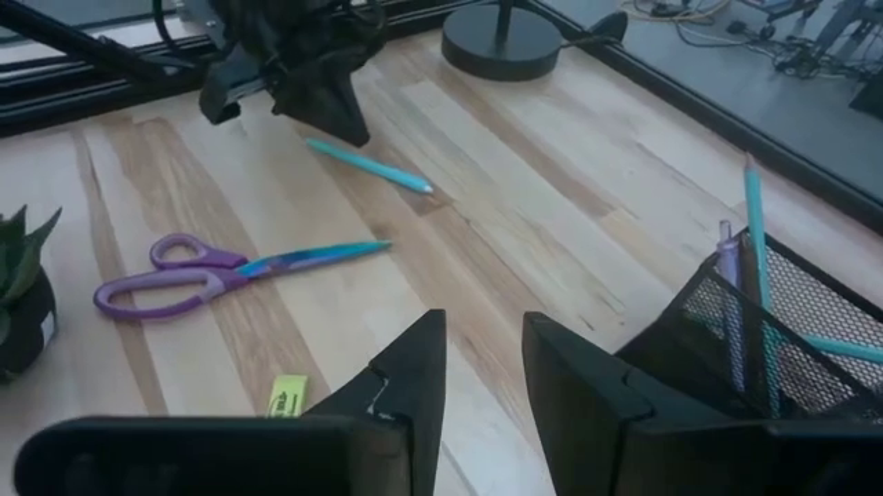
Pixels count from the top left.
Should the operator aim the camera further right or left to push the small green plant at (x=20, y=243) out of the frame sooner?
=> right
If you cut the picture in two and binned the half with the scissors at (x=218, y=269), which half, left or right, did you bin?
=> left
If the image were wrongly displayed as its mirror image, which way would one look from the small green plant at (x=20, y=243) to find the teal pen at (x=406, y=179), right or left?
=> left
Turn this picture upside down. Is the teal pen at (x=406, y=179) then on the right or left of the scissors at (x=218, y=269)?
=> left
If a depth map placed the teal pen at (x=406, y=179) at the distance where the small green plant at (x=20, y=243) really is, would the mapped distance for the teal pen at (x=406, y=179) be too high or too low?
=> too low
If a waterline drawn on the image rose steadily from its bottom edge, which of the teal pen at (x=406, y=179) or the scissors at (x=218, y=269) would it reach last?
=> the teal pen
